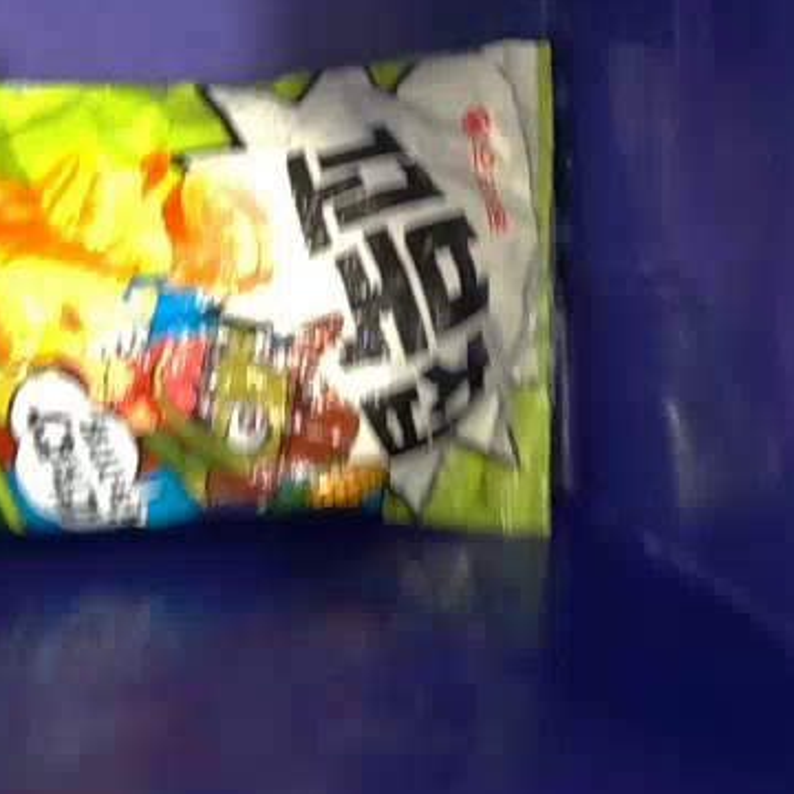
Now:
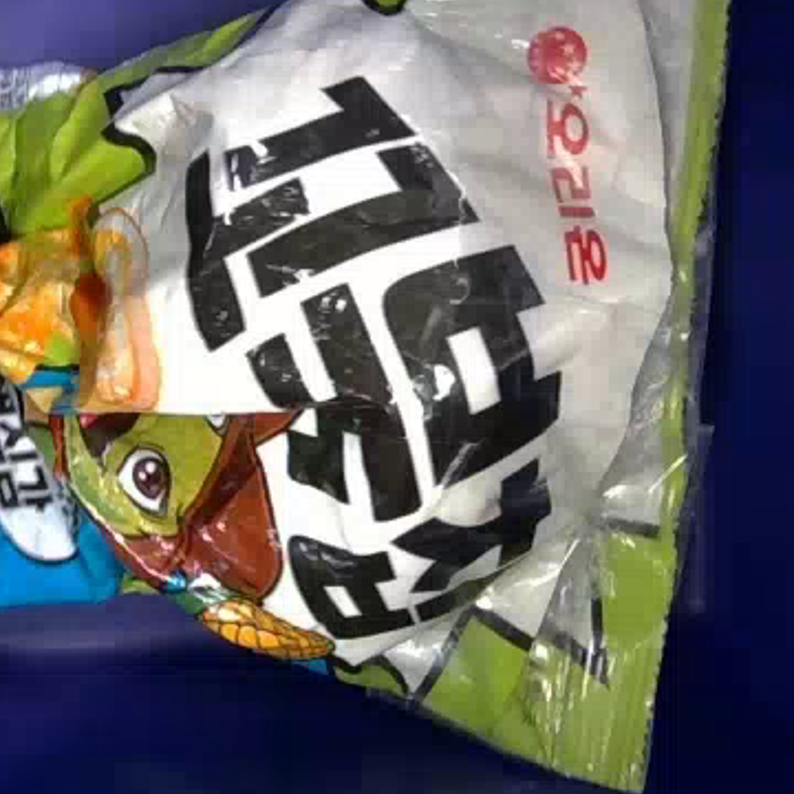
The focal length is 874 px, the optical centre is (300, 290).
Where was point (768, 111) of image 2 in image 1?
[594, 135]
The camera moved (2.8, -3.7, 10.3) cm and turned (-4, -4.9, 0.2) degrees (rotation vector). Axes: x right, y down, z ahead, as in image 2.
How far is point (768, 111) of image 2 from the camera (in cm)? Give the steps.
Match in image 1: (594, 135)
Lens distortion: small
Corrected for the turn = (594, 135) rotated by (4, 4.9, -0.2) degrees = (685, 64)
Parallax in x = 685 - 768 = -83 px
Pixels from centre = 685 - 300 = 385 px
Depth = (focal length × move right - pixels from centre × move ahead) / parallax = (874 × 2.8 - 385 × 10.3) / (-83) = (2447.2 - 3965.5) / (-83) = -1518.3 / (-83) = 18.3 cm
